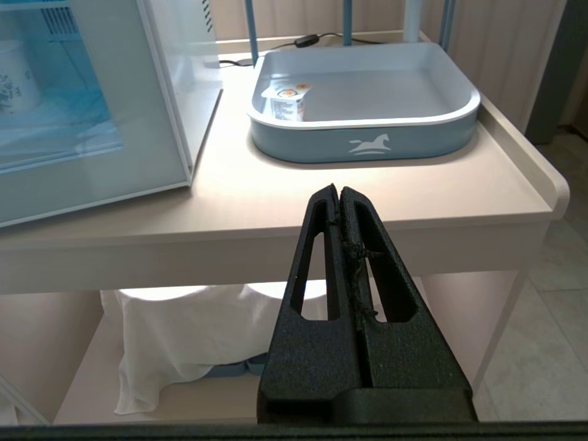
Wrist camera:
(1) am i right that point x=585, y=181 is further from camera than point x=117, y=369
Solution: Yes
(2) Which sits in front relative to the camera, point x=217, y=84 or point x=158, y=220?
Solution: Point x=158, y=220
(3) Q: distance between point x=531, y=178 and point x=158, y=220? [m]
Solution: 0.456 m
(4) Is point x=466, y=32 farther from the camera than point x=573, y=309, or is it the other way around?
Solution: Point x=573, y=309
